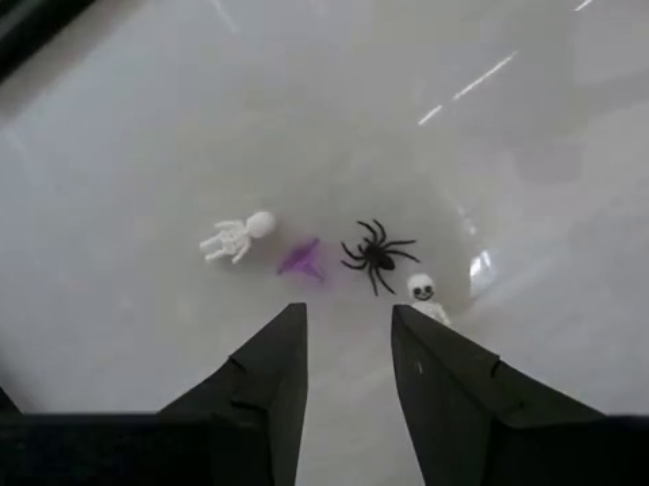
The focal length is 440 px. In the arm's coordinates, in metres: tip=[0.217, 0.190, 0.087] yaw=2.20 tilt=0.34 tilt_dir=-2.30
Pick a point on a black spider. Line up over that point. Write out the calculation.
Black spider: at (377, 254)
Going straight down, the gripper lands at: (349, 285)
Error right in the image ~ 0.013 m
Error up in the image ~ 0.014 m
Image right, in the arm's axes = (cos(yaw), sin(yaw)) = (cos(2.20), sin(2.20)) = (-0.589, 0.808)
Image up, in the arm's axes = (-sin(yaw), cos(yaw)) = (-0.808, -0.589)
Move = error right * image right + error up * image up = 0.013 * (-0.589, 0.808) + 0.014 * (-0.808, -0.589) = (-0.019, 0.002) m
Goal = tip + move = (0.217, 0.190) + (-0.019, 0.002) = (0.198, 0.192) m
Distance to move = sqrt((-0.019)**2 + 0.002**2) = 0.019 m
Already lined up (within 0.02 m)? 0.019 < 0.02, so yes
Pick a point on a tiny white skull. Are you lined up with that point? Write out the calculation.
Tiny white skull: at (421, 289)
Going straight down, the gripper lands at: (349, 285)
Error right in the image ~ 0.031 m
Error up in the image ~ -0.002 m
Image right, in the arm's axes = (cos(yaw), sin(yaw)) = (cos(2.20), sin(2.20)) = (-0.589, 0.808)
Image up, in the arm's axes = (-sin(yaw), cos(yaw)) = (-0.808, -0.589)
Move = error right * image right + error up * image up = 0.031 * (-0.589, 0.808) + (-0.002) * (-0.808, -0.589) = (-0.017, 0.026) m
Goal = tip + move = (0.217, 0.190) + (-0.017, 0.026) = (0.200, 0.216) m
Distance to move = sqrt((-0.017)**2 + 0.026**2) = 0.031 m
Lined up (within 0.02 m)? 0.031 >= 0.02, so no
